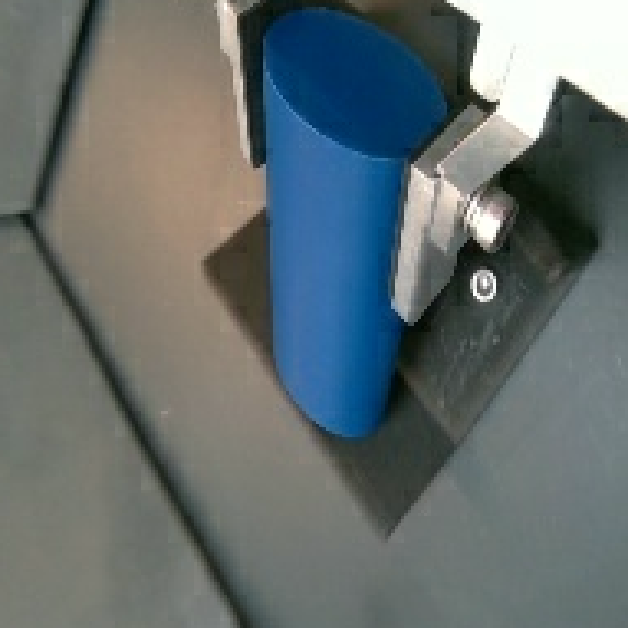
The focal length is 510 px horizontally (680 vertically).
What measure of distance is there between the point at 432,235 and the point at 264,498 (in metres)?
0.189

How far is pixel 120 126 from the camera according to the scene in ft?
1.033

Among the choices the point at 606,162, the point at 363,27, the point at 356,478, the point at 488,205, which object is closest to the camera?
the point at 488,205

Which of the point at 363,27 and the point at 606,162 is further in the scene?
the point at 606,162

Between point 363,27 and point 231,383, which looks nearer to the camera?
point 363,27

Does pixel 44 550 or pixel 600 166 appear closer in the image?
pixel 600 166

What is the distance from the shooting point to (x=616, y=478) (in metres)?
0.180

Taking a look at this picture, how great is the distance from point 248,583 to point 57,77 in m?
0.266

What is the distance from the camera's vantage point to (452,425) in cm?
20.5

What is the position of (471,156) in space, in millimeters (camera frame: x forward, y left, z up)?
(103, -32, 24)

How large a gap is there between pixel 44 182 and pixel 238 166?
18.8cm

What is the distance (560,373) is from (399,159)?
0.358 feet

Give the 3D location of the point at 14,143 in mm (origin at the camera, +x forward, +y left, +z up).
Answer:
(349, 205, 88)

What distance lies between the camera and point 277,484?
26.8 cm

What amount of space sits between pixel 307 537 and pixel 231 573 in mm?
61

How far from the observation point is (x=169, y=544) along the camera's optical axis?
0.972 feet

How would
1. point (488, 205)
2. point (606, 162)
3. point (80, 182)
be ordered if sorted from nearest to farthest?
point (488, 205), point (606, 162), point (80, 182)

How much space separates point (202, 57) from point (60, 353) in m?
0.178

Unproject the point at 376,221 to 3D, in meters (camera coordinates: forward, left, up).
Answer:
(0.128, -0.016, 0.017)

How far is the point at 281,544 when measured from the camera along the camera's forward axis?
0.271 meters

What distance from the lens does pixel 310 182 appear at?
12.7 cm

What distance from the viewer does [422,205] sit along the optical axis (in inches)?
4.45

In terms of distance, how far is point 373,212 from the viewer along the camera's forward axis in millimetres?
125
